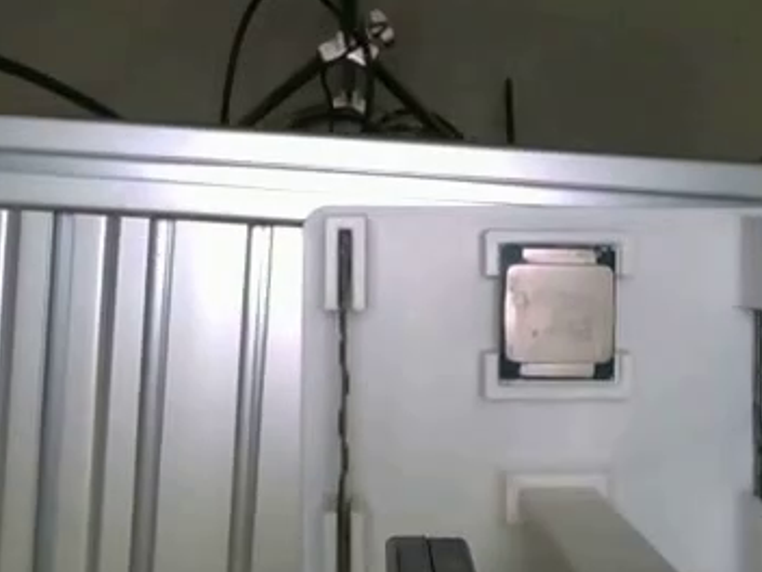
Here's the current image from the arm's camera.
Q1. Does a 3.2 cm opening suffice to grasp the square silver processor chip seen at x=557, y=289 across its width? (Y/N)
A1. N.

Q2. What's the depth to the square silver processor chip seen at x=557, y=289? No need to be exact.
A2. Approximately 13 in.

